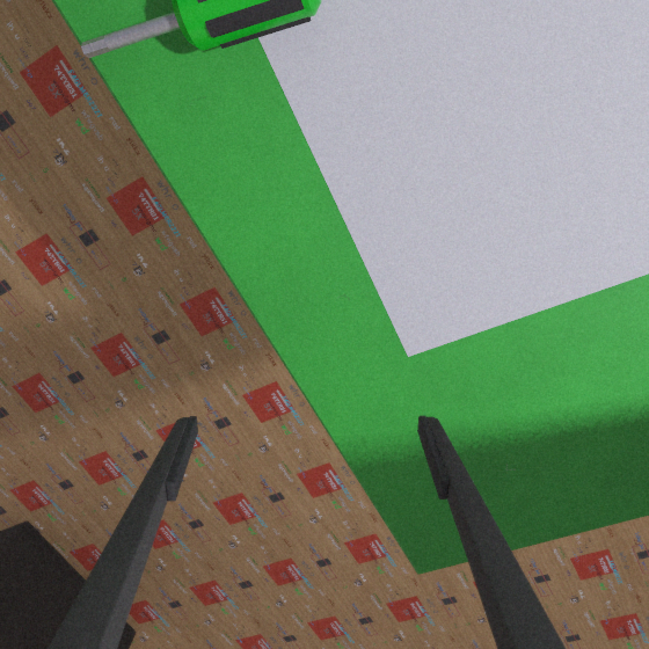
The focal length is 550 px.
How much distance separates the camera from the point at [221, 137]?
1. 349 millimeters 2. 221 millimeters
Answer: 2
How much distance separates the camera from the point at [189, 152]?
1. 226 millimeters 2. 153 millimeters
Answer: 1
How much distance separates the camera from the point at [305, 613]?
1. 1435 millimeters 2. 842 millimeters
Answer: 1
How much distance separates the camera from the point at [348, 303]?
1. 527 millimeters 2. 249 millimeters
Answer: 2
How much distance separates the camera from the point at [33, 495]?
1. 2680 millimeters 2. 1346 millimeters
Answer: 2
